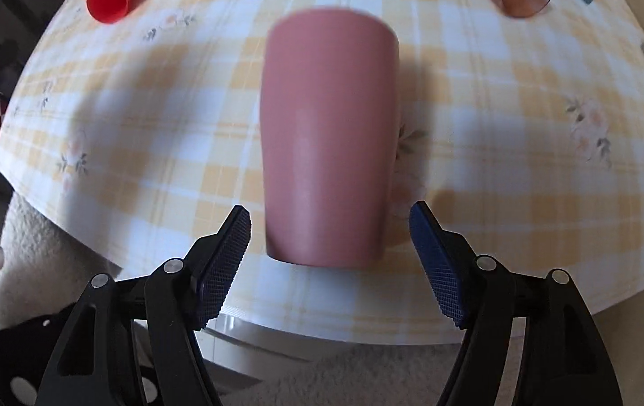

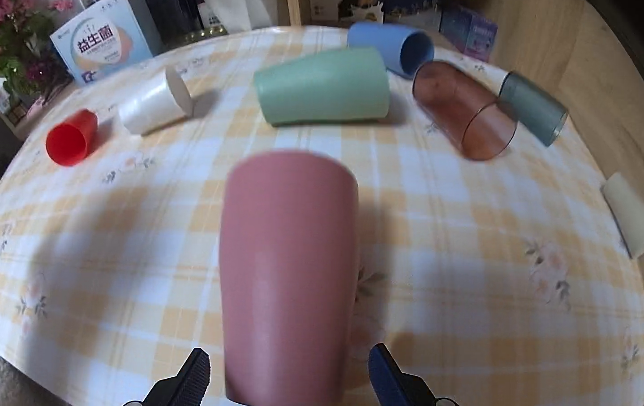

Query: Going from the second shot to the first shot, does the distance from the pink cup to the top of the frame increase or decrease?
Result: decrease
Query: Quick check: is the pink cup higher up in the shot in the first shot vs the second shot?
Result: yes
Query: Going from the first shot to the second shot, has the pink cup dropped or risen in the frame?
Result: dropped
